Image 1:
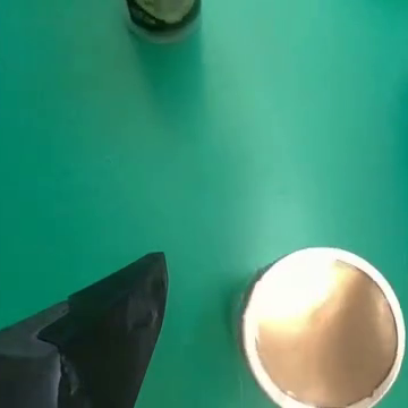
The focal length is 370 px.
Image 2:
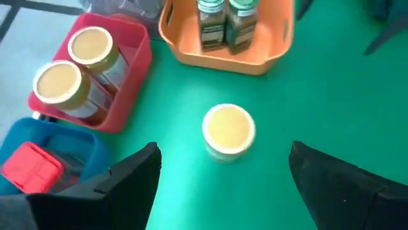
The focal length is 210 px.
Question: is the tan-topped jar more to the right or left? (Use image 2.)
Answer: Left

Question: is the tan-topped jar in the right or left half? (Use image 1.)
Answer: Right

